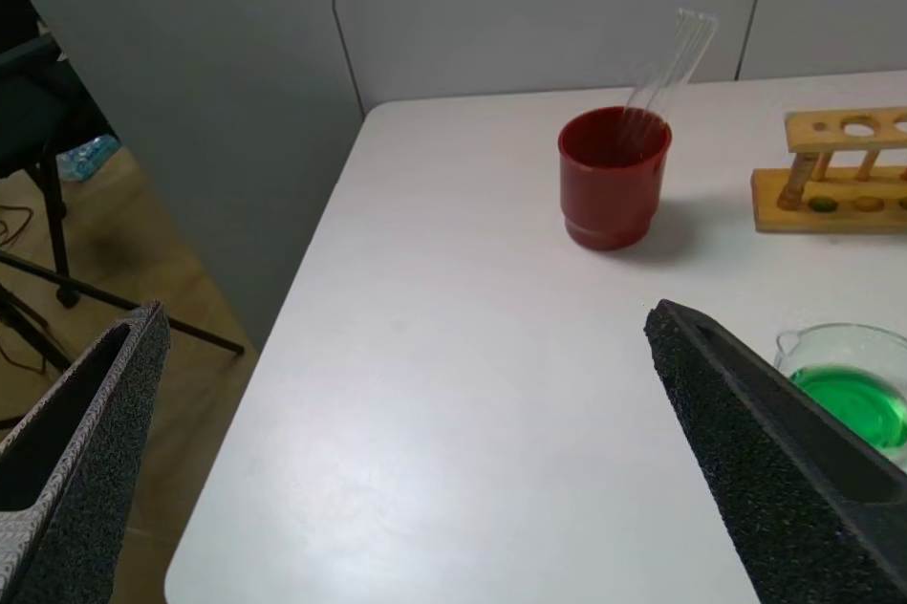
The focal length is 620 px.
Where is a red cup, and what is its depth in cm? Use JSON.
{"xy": [609, 170], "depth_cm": 44.8}
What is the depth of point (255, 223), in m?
1.037
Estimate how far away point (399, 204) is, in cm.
61.6
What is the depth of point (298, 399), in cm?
50.3
